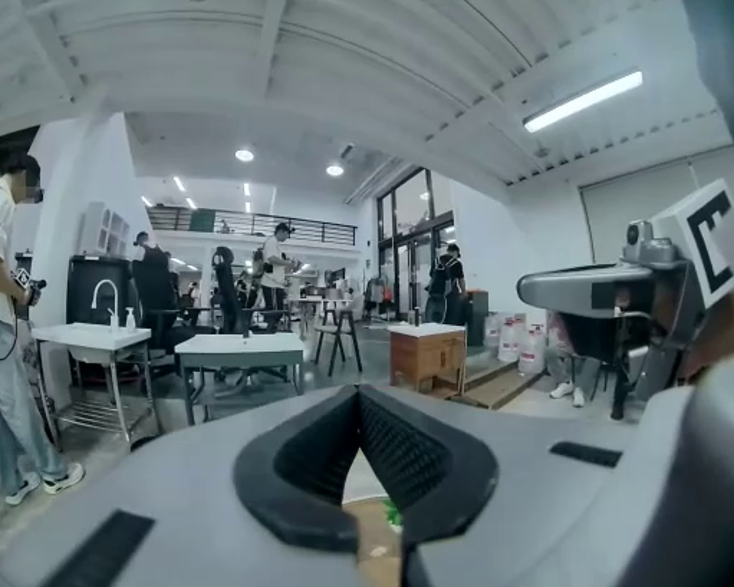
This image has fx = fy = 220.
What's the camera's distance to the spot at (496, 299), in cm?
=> 342.3 centimeters
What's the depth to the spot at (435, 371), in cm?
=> 178.3 centimeters
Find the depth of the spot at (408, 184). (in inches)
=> 223.4 inches
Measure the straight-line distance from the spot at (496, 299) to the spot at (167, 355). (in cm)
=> 435.8 centimeters
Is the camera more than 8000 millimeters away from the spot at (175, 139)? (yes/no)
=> No
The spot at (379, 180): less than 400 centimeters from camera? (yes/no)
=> No
